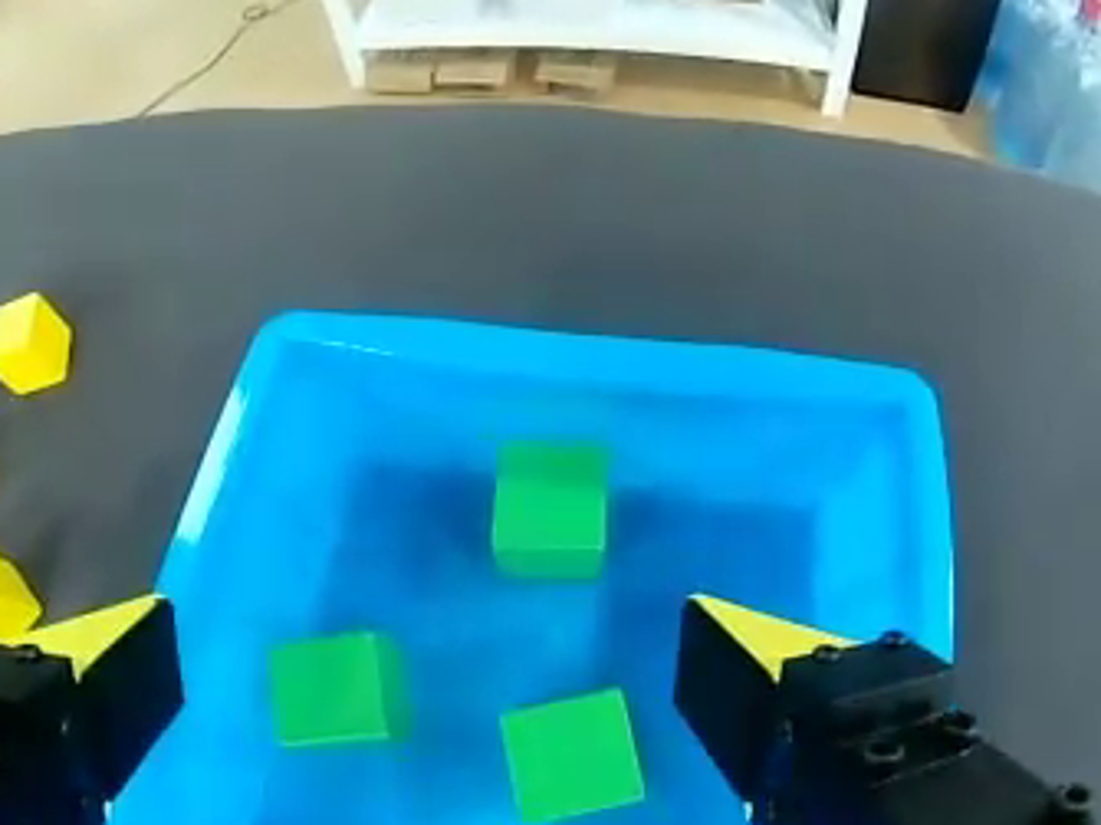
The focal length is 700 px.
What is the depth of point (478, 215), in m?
0.285
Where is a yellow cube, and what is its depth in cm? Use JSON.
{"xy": [24, 353], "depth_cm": 25.9}
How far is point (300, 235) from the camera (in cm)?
29.7
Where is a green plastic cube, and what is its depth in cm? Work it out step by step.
Pixel: (550, 484)
Opposite edges: (494, 512), (606, 512)
Apparent size = 606 − 494 = 112 px
True size ≈ 2.9 cm
Depth = focal length × true size / apparent size = 700 × 2.9 / 112 = 18.1 cm
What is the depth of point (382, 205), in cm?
29.8
